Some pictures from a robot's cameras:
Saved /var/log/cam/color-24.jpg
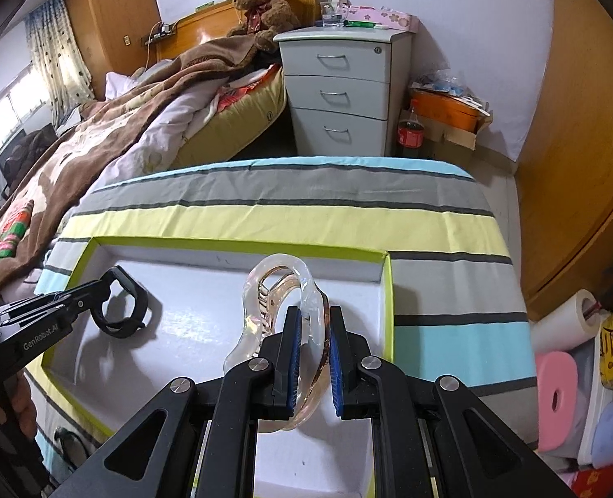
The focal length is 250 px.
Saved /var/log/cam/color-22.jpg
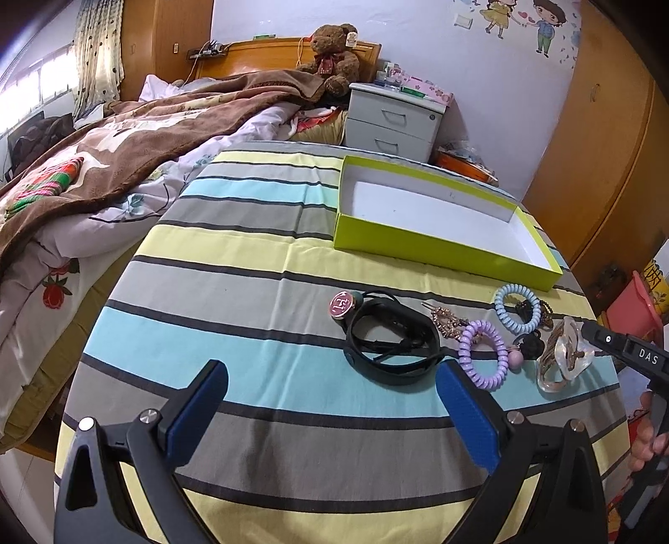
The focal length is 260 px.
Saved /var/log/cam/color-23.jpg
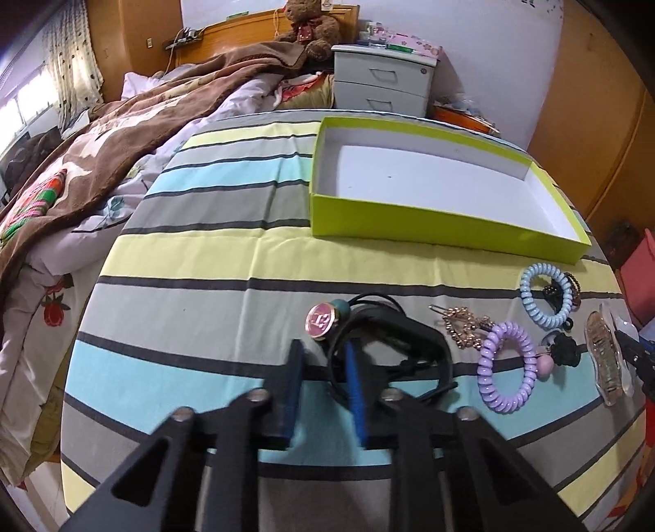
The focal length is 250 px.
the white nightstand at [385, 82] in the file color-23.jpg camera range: 0.72 meters
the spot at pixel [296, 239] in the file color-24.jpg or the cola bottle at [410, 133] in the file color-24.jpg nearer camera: the spot at pixel [296, 239] in the file color-24.jpg
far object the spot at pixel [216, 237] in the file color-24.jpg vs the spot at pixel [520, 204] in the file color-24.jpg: the spot at pixel [520, 204] in the file color-24.jpg
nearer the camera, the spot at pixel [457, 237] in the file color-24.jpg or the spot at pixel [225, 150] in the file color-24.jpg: the spot at pixel [457, 237] in the file color-24.jpg
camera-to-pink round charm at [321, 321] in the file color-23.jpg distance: 0.13 meters
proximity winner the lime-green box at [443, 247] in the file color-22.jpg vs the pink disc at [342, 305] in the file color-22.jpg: the pink disc
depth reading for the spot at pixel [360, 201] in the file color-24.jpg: 0.22 meters
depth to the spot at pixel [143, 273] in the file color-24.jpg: 0.20 meters
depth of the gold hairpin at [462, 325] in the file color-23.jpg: 0.13 meters
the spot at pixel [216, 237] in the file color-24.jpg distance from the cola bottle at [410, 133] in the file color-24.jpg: 0.86 meters
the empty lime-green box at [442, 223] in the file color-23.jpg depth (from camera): 0.15 meters
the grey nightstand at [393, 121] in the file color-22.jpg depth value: 0.87 meters
